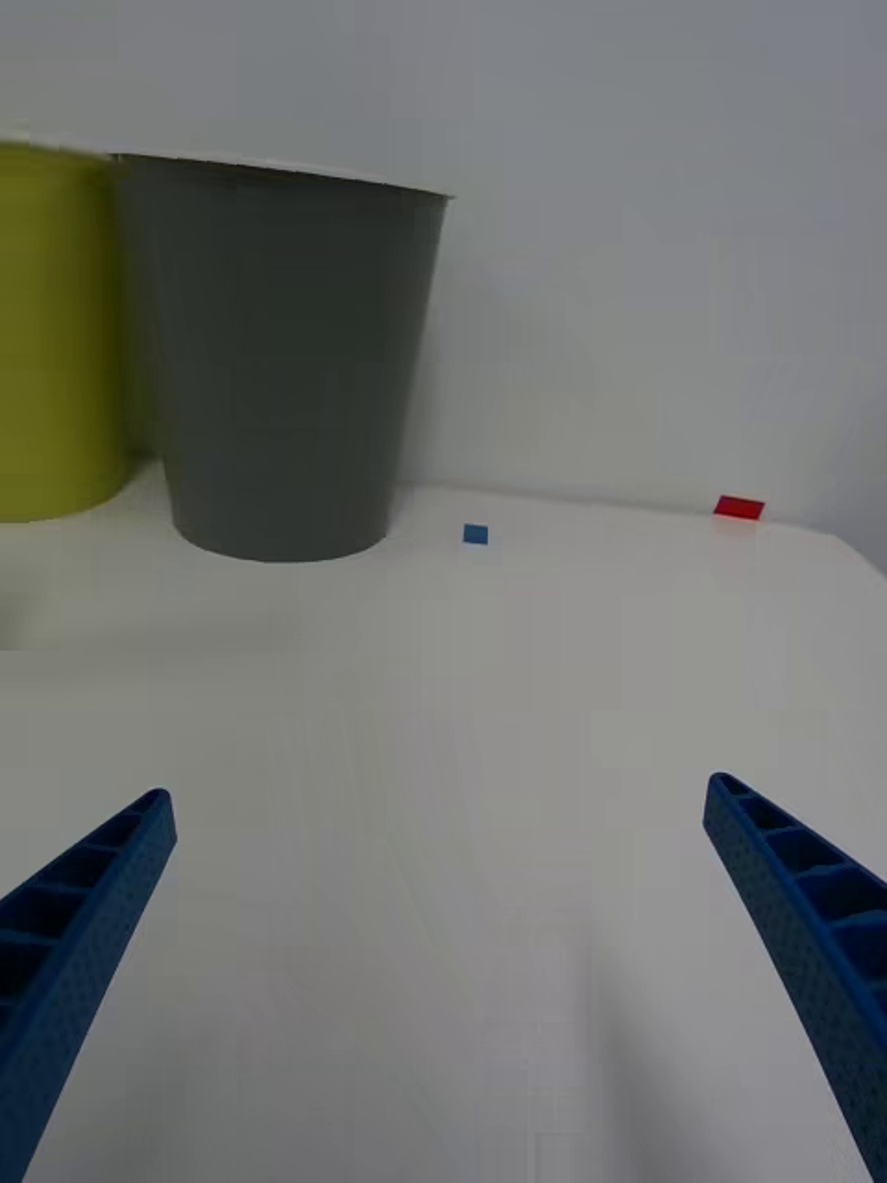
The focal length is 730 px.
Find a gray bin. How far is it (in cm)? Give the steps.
Pixel: (281, 352)
Endpoints: (239, 555), (285, 173)
Size in pixels = sqrt((285 - 239)**2 + (555 - 173)**2) = 385 px
Physical size ~ 22.7 cm
Depth = focal length * physical size / size in pixels = 730 * 22.7 / 385 = 43.0 cm
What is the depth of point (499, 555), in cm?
54.0
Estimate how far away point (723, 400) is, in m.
0.629
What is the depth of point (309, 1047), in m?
0.203
